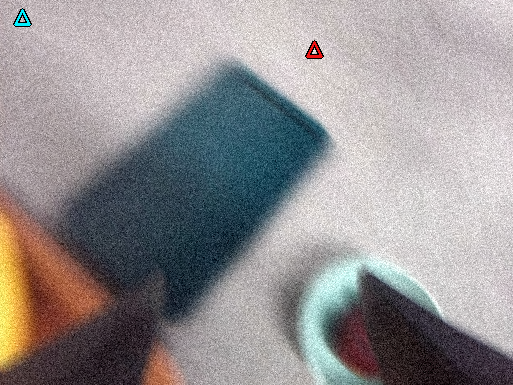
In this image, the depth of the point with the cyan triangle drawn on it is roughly 447 mm.
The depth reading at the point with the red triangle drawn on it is 455 mm.
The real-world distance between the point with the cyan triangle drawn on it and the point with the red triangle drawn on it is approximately 350 mm.
